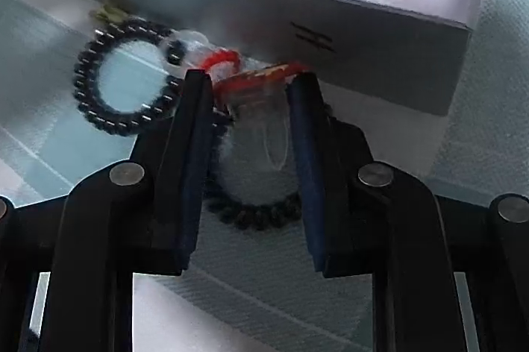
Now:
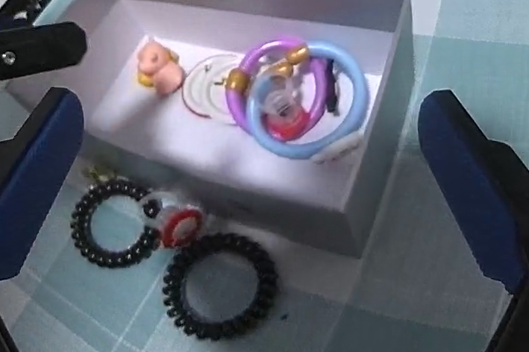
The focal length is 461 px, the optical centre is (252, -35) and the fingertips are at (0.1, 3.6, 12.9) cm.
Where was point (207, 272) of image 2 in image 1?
[248, 137]
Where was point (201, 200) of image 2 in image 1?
[241, 37]
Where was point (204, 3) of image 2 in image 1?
out of view
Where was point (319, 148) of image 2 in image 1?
out of view
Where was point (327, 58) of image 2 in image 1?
out of view
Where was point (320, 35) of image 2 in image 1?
out of view
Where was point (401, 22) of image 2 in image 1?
out of view
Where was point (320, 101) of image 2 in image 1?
out of view
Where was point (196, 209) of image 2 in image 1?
[234, 51]
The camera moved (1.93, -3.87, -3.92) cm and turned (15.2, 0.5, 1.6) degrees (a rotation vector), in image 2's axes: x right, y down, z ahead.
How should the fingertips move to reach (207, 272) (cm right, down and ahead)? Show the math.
In image 1: (248, 137)
Lens distortion: too large to triangulate
Estimated depth: about 17.0 cm
Right of the camera: about -2.0 cm
Down from the camera: about 13.5 cm
Offset = (right, down, depth) - fingertips = (-2.0, 13.5, 17.0) - (0.1, 3.6, 12.9) = (-2.1, 9.9, 4.1) cm
Between the fingers? no
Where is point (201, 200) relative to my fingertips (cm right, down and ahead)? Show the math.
In image 1: (241, 37)
Lens distortion: too large to triangulate
Estimated depth: about 17.5 cm
Right of the camera: about -2.1 cm
Down from the camera: about 9.9 cm
Offset = (right, down, depth) - fingertips = (-2.1, 9.9, 17.5) - (0.1, 3.6, 12.9) = (-2.2, 6.3, 4.6) cm
Between the fingers? no
